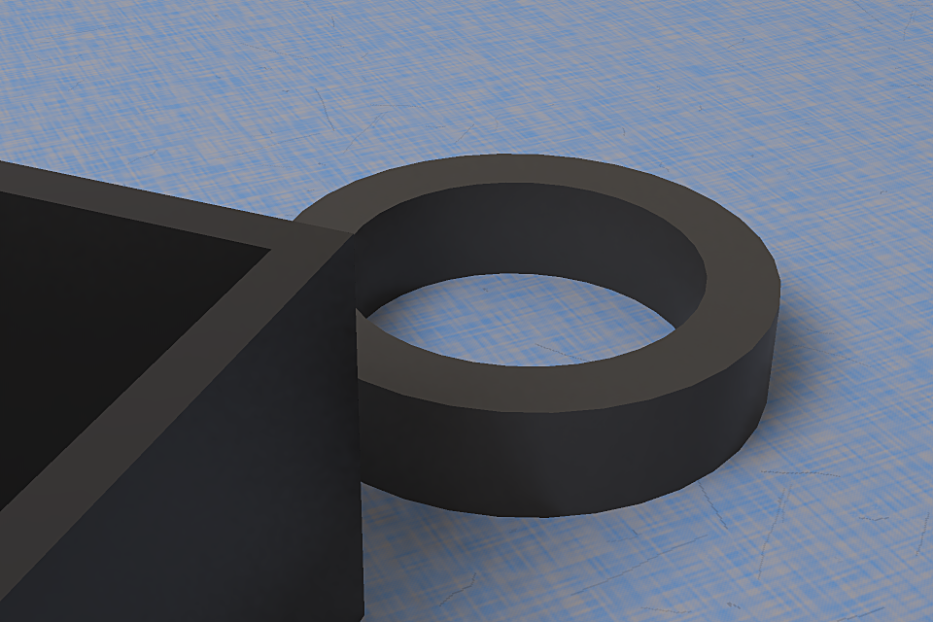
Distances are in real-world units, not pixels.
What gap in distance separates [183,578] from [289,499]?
3.0 centimetres

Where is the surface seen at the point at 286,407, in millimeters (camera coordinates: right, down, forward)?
(-26, 14, 225)

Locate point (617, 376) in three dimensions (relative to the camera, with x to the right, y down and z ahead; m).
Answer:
(0.028, 0.012, 0.295)

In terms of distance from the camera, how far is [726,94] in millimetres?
465

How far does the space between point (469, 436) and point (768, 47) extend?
25.1 centimetres

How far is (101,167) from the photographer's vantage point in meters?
0.420

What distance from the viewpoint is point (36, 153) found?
427mm

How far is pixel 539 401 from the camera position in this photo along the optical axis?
0.288 metres

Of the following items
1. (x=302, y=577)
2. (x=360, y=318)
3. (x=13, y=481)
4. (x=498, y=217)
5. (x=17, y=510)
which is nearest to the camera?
(x=17, y=510)

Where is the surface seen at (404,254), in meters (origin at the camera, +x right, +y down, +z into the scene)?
(-0.014, -0.013, 0.361)

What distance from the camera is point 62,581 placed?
17.7cm

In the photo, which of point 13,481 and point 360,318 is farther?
point 360,318

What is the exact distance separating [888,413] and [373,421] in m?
0.109

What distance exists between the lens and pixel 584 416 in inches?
11.28

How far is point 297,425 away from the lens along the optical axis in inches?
9.07

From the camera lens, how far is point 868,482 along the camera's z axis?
0.308 meters

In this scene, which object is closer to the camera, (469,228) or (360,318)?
(360,318)

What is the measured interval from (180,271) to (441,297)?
13.1 centimetres

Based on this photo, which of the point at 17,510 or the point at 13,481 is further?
the point at 13,481

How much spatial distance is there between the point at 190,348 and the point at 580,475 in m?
0.106

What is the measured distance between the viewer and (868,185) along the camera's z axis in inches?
16.39

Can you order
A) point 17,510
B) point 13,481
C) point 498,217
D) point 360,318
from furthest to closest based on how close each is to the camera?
point 498,217, point 360,318, point 13,481, point 17,510
